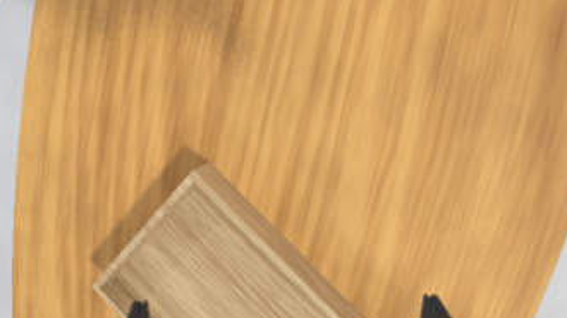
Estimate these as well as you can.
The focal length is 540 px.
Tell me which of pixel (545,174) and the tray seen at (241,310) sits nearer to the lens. That's pixel (545,174).
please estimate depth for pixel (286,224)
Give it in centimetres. Maybe 31.7 cm.
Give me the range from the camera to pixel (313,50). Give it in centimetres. 29.2 cm from the camera.
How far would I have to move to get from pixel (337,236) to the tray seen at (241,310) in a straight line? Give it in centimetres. It comes to 8.2 cm.
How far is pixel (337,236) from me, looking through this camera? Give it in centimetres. I'd estimate 31.0 cm.
